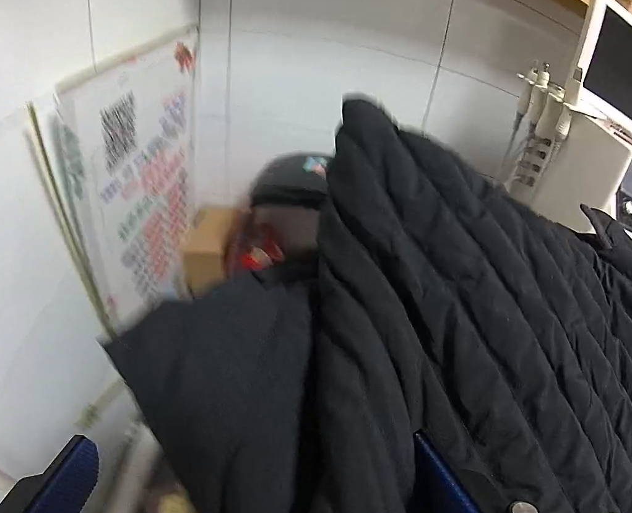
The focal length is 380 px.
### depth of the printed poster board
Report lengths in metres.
0.723 m

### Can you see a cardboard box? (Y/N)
Y

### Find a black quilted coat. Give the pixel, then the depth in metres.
column 499, row 311, 0.118 m

